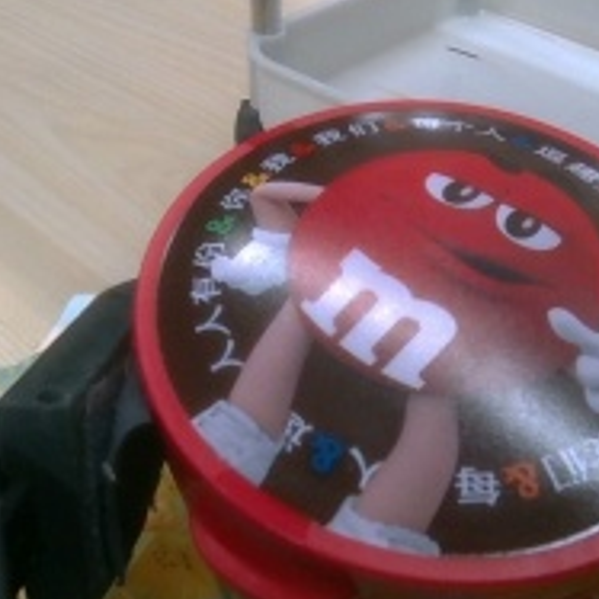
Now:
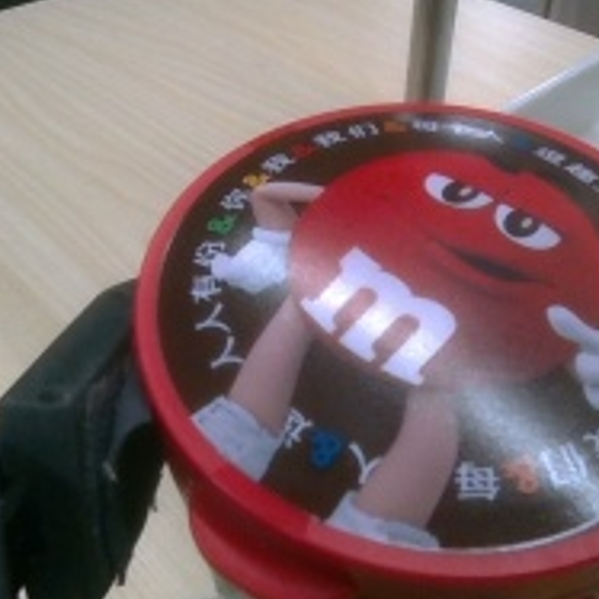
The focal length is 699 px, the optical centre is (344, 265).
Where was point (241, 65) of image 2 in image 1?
out of view
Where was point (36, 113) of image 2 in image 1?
out of view
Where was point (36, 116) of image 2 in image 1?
out of view
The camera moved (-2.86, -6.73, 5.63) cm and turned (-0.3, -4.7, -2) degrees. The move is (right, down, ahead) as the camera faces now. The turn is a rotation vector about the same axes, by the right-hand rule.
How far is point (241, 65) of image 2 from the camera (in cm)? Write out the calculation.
In image 1: out of view, so can't triangulate
Depth ≈ 42.9 cm
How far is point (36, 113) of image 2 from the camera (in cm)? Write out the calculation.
In image 1: out of view, so can't triangulate
Depth ≈ 38.5 cm
